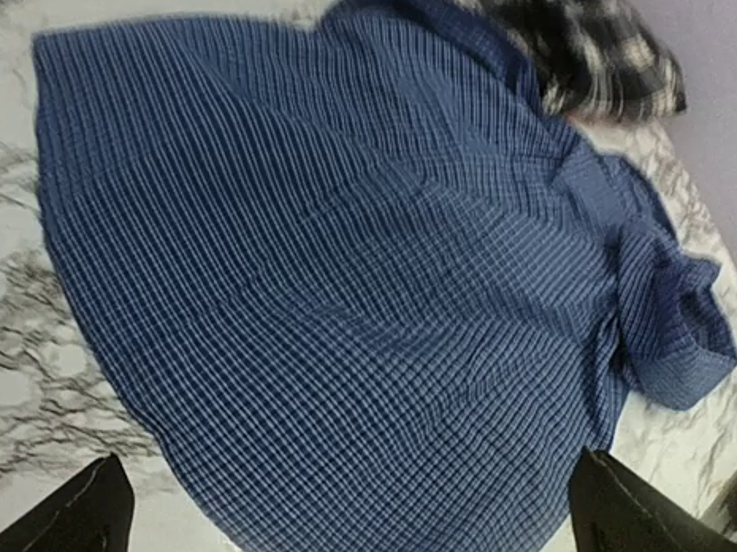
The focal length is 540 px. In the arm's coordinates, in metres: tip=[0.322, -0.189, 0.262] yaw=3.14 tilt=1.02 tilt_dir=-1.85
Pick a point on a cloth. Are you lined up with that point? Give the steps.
Cloth: pixel (370, 291)
Going straight down, the gripper lands at: (191, 492)
Gap right in the picture ≈ 0.115 m
Gap up in the picture ≈ 0.145 m
Picture right, in the arm's axes = (cos(yaw), sin(yaw)) = (cos(3.14), sin(3.14)) = (-1.000, 0.002)
Picture up, in the arm's axes = (-sin(yaw), cos(yaw)) = (-0.002, -1.000)
Move = gap right * picture right + gap up * picture up = 0.115 * (-1.000, 0.002) + 0.145 * (-0.002, -1.000) = (-0.115, -0.145) m
Goal = tip + move = (0.322, -0.189) + (-0.115, -0.145) = (0.207, -0.334) m
Length of the move = sqrt((-0.115)^2 + (-0.145)^2) = 0.185 m
Lined up (within 0.02 m)? 0.185 >= 0.02, so no
